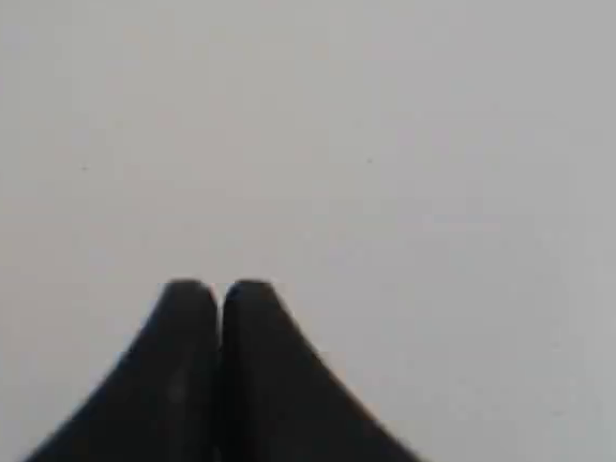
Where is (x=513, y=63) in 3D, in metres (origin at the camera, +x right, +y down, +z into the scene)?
(0.116, -0.095, 0.551)

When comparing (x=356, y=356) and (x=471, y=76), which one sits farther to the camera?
(x=471, y=76)

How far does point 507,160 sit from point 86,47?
0.233 metres

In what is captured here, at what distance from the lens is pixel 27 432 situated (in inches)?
12.55

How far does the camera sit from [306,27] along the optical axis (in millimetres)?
561

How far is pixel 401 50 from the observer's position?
0.549 metres

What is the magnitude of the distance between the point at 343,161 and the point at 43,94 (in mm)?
157

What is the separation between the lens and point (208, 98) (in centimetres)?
49.1

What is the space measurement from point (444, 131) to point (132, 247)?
0.590 feet

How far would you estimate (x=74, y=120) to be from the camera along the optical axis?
1.521ft

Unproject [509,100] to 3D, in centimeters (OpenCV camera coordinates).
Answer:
(10.6, -7.0, 51.9)

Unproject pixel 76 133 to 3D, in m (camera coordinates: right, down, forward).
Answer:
(-0.112, -0.047, 0.456)

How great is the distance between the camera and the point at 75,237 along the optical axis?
397mm

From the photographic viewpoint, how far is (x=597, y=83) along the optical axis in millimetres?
542

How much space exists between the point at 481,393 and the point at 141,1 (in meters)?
0.332

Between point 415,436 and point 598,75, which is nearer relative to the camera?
point 415,436

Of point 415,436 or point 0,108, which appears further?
point 0,108

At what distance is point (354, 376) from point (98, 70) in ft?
0.787

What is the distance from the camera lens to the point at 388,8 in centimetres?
58.9

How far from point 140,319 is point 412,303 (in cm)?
10.8

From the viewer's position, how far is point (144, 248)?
39.7 centimetres
